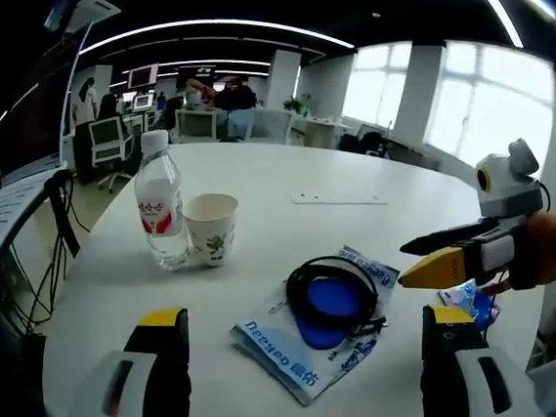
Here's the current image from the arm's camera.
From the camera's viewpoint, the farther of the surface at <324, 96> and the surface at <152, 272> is the surface at <324, 96>.
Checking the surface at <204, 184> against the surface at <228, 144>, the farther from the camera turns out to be the surface at <228, 144>.
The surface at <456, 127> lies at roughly 1.740 metres from the camera.
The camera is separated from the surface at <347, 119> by 4.012 metres.
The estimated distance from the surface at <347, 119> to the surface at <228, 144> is 3.897 metres.
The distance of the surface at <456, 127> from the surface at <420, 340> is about 2.863 metres.
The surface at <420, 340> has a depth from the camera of 0.176 metres.
